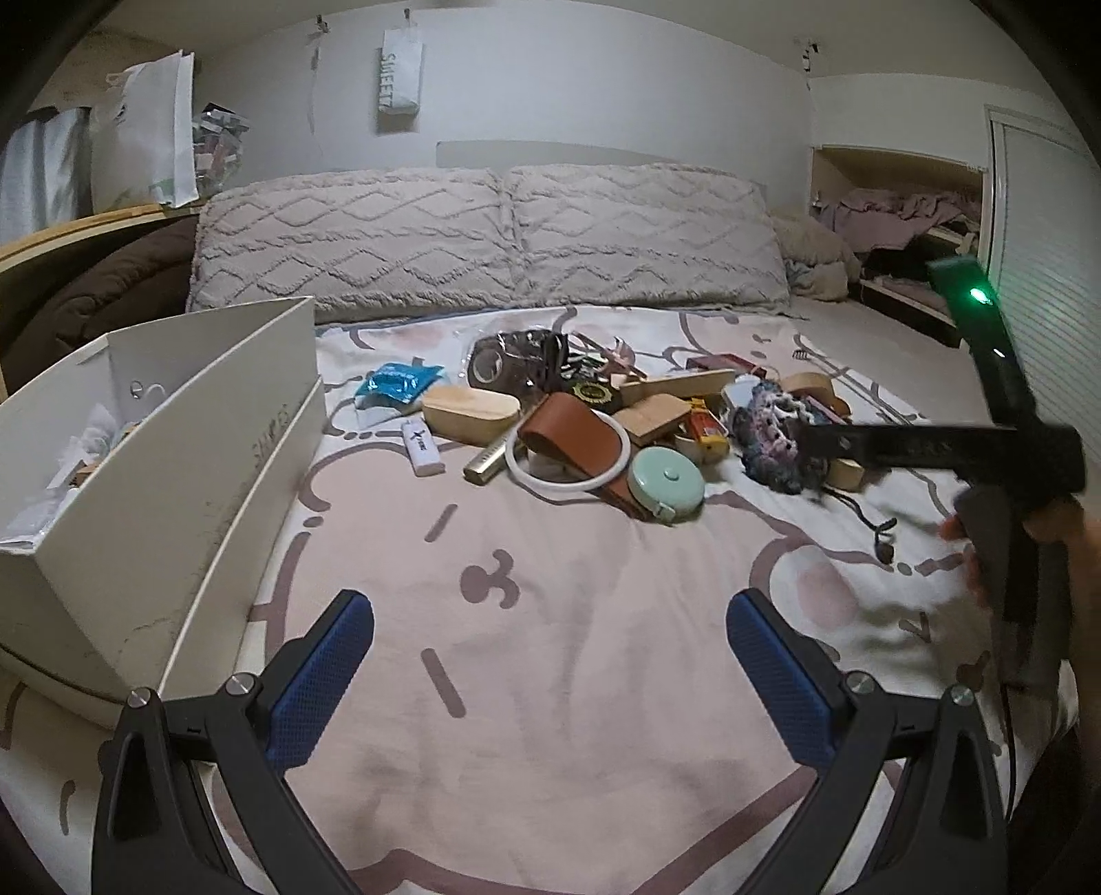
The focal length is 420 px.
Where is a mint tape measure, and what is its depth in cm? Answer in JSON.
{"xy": [665, 483], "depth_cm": 24.6}
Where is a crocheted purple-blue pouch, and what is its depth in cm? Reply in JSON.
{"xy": [773, 440], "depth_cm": 26.6}
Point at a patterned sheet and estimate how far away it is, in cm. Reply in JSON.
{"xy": [550, 688], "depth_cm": 15.3}
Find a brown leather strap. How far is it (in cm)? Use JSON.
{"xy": [570, 429], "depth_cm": 27.1}
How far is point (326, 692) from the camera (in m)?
0.077
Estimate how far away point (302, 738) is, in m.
0.063
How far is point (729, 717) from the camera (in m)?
0.136
